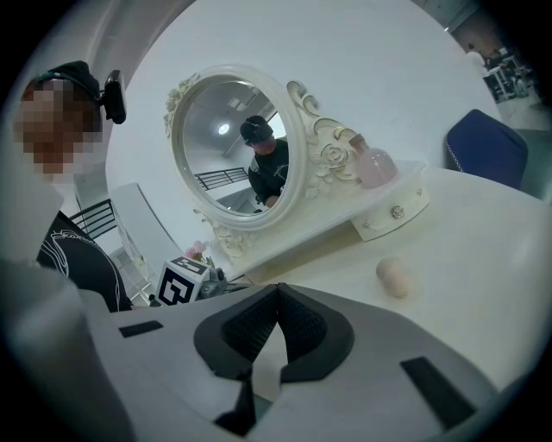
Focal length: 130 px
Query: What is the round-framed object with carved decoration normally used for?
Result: It is a mirror, used for looking at your own reflection.
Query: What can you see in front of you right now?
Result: A white dressing table with an ornate oval mirror, a pink bottle and a small pale rounded object, with a person in dark clothing and a cap at the left.
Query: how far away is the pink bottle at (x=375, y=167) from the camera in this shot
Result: About 204 millimeters
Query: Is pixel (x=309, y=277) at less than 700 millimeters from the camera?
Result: Yes
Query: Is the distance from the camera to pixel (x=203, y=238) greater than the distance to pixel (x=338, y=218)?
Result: Yes
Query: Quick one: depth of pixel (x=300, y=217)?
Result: About 405 millimeters
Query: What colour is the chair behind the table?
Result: The chair is dark blue.
